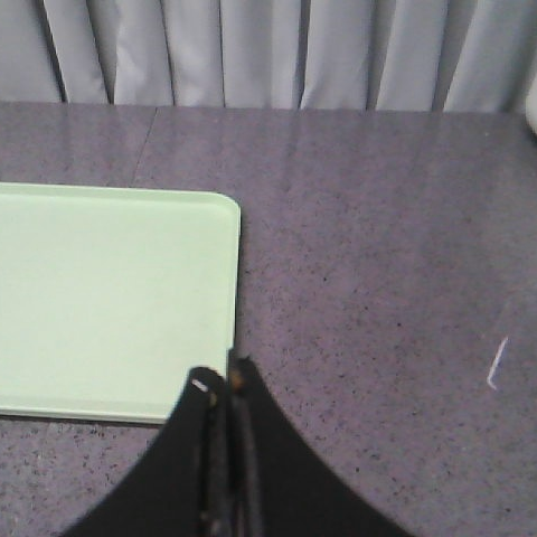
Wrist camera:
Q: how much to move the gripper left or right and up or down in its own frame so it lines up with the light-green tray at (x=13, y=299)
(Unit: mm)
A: 159 millimetres to the left and 111 millimetres down
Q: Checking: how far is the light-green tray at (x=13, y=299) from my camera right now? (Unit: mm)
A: Roughly 428 millimetres
